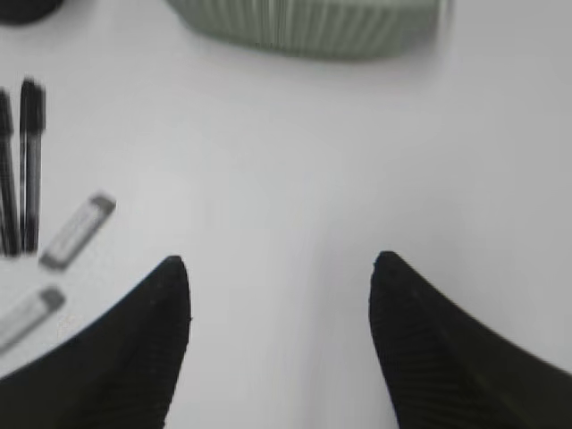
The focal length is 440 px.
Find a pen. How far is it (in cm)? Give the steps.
Position in the image: (32, 102)
Endpoints: (32, 80), (32, 252)
Apparent size = 252 - 80 = 172 px
Actual size ≈ 12.2 cm
Depth = focal length · actual size / apparent size = 440 · 12.2 / 172 = 31.2 cm
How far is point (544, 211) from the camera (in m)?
0.328
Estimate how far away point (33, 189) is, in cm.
30.6
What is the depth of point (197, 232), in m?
0.309
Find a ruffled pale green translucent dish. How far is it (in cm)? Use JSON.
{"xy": [326, 29], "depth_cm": 29.1}
